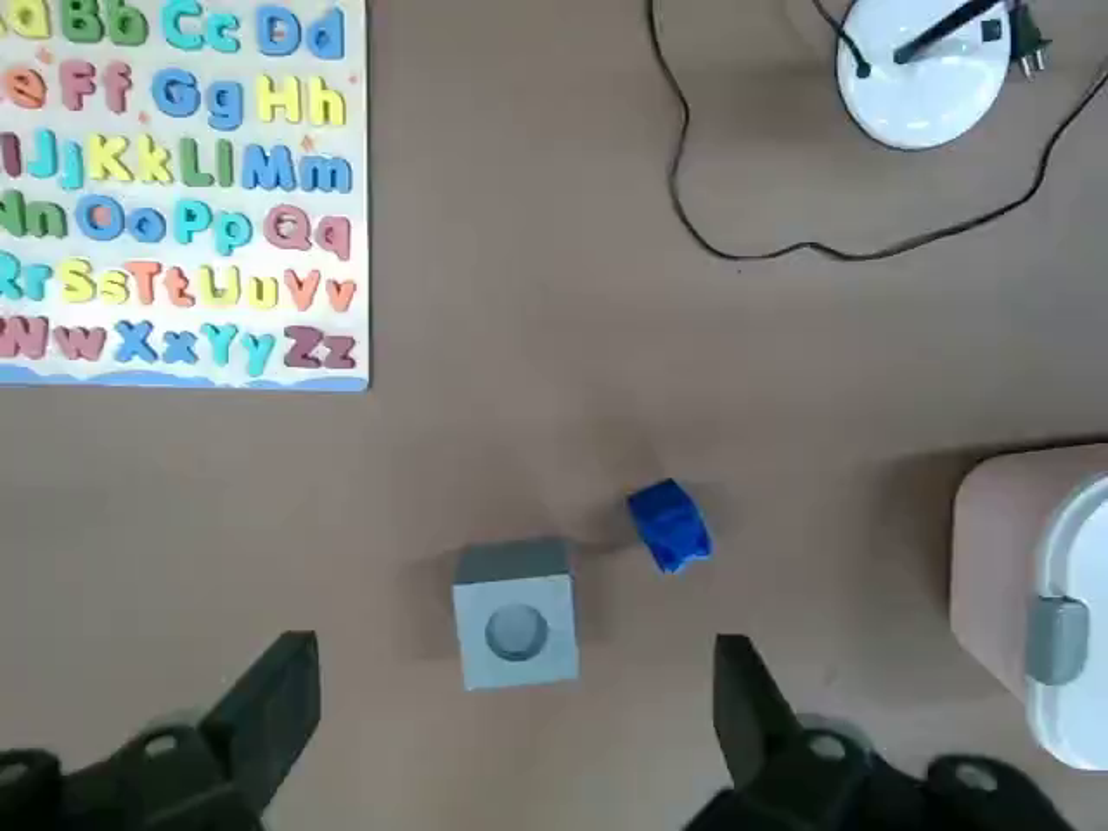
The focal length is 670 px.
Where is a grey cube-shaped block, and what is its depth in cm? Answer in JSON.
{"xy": [513, 587], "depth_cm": 51.0}
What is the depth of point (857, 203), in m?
0.551
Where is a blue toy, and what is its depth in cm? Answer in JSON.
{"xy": [670, 527], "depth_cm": 51.9}
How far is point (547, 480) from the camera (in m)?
0.578
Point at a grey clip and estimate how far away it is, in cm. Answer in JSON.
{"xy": [1060, 618], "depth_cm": 46.8}
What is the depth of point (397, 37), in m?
0.497
